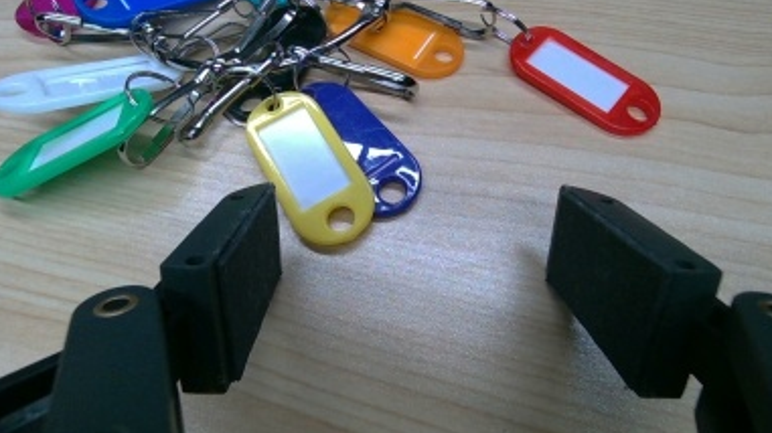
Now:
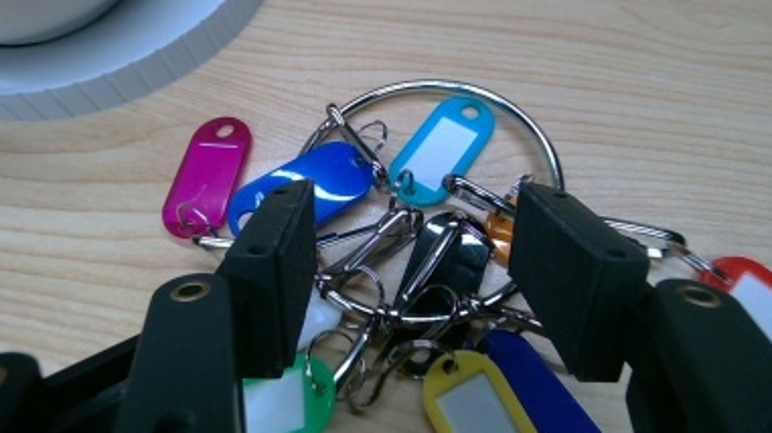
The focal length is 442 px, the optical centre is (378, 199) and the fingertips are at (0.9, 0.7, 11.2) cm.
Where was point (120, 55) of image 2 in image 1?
out of view
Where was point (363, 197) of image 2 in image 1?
out of view
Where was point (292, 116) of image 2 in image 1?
out of view
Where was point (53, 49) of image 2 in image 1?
out of view
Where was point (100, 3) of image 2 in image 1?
out of view
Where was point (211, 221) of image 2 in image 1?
[62, 6]
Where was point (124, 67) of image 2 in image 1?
out of view
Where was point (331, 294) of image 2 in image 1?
[172, 61]
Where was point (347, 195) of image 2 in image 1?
out of view
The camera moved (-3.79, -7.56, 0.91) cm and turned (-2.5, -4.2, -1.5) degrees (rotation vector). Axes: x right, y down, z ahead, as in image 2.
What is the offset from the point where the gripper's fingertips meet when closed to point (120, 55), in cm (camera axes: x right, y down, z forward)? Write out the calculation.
Same point in image 1: out of view, so can't triangulate
Estimated depth ≈ 15.9 cm
Right of the camera ≈ -9.4 cm
Down from the camera ≈ -5.3 cm
From the fingertips = (right, down, depth) − fingertips = (-9.4, -5.3, 15.9) − (0.9, 0.7, 11.2) = (-10.3, -6.0, 4.7) cm
Between the fingers? no
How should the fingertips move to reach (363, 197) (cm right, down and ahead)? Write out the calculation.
Same point in image 1: out of view, so can't triangulate
Estimated depth ≈ 13.7 cm
Right of the camera = (x − centre x) × depth ÷ focal length = (363 − 378) × 13.7 ÷ 442 = -0.5 cm
Down from the camera = (y − centre y) × depth ÷ focal length = (197 − 199) × 13.7 ÷ 442 = -0.1 cm
From the fingertips = (right, down, depth) − fingertips = (-0.5, -0.1, 13.7) − (0.9, 0.7, 11.2) = (-1.4, -0.8, 2.5) cm
Between the fingers? no
